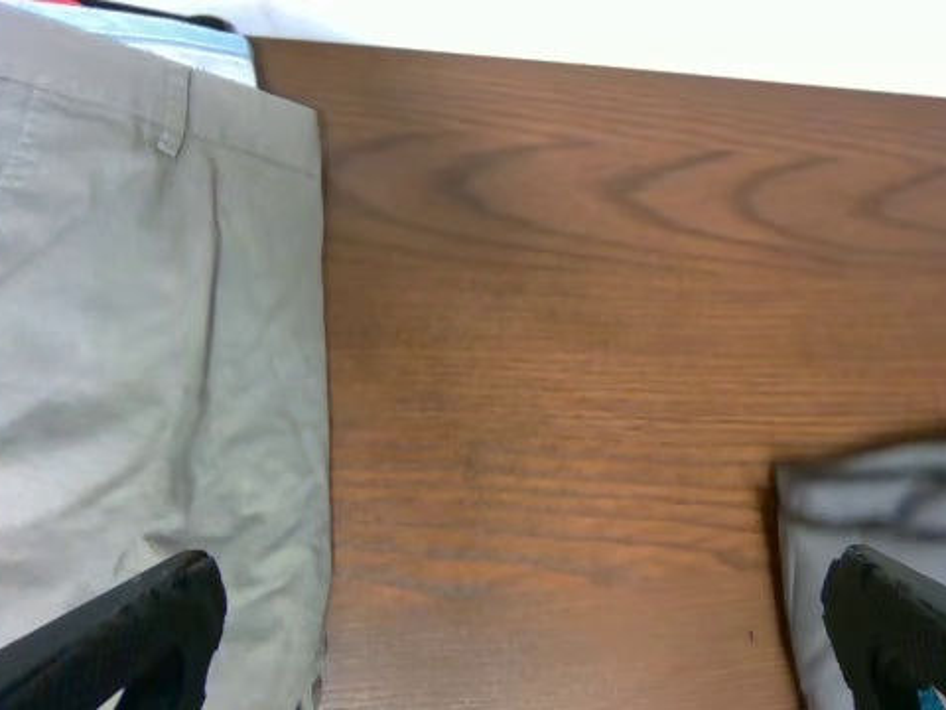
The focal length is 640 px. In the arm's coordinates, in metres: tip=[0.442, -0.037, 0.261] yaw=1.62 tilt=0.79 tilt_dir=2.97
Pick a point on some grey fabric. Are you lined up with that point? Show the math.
Grey fabric: pixel (109, 332)
Going straight down, the gripper lands at: (418, 568)
Offset right in the image ≈ -0.157 m
Offset up in the image ≈ 0.107 m
Image right, in the arm's axes = (cos(yaw), sin(yaw)) = (cos(1.62), sin(1.62)) = (-0.049, 0.999)
Image up, in the arm's axes = (-sin(yaw), cos(yaw)) = (-0.999, -0.049)
Move = offset right · image right + offset up · image up = -0.157 · (-0.049, 0.999) + 0.107 · (-0.999, -0.049) = (-0.099, -0.162) m
Target = tip + move = (0.442, -0.037) + (-0.099, -0.162) = (0.343, -0.199) m
Length of the move = √((-0.099)² + (-0.162)²) = 0.190 m
Lined up (within 0.02 m)? 0.190 ≥ 0.02, so no
